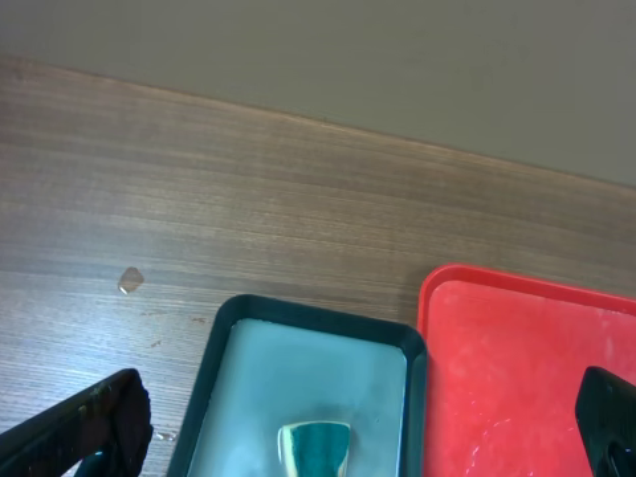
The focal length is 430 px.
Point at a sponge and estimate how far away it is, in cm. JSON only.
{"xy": [313, 444], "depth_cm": 33.3}
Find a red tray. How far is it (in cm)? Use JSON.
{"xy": [535, 358], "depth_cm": 43.5}
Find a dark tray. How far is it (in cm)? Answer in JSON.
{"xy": [245, 358], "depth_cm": 38.6}
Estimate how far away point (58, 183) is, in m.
0.445
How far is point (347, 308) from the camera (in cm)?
43.1
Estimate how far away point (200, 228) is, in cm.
44.7
